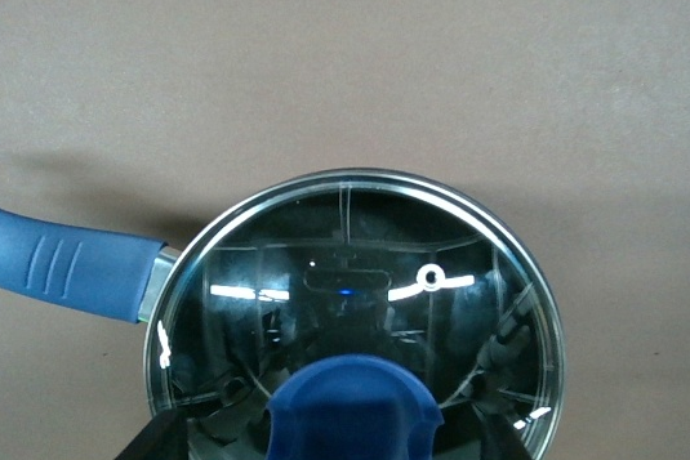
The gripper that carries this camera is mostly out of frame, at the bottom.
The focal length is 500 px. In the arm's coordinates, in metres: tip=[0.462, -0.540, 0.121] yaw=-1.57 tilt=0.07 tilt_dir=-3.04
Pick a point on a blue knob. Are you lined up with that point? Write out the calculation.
Blue knob: at (352, 443)
Going straight down, the gripper lands at: (335, 441)
Error right in the image ~ 0.006 m
Error up in the image ~ 0.002 m
Image right, in the arm's axes = (cos(yaw), sin(yaw)) = (cos(-1.57), sin(-1.57)) = (0.001, -1.000)
Image up, in the arm's axes = (-sin(yaw), cos(yaw)) = (1.000, 0.001)
Move = error right * image right + error up * image up = 0.006 * (0.001, -1.000) + 0.002 * (1.000, 0.001) = (0.002, -0.006) m
Target = tip + move = (0.462, -0.540) + (0.002, -0.006) = (0.464, -0.546) m
Distance to move = sqrt(0.002**2 + (-0.006)**2) = 0.006 m
Lined up (within 0.02 m)? 0.006 < 0.02, so yes
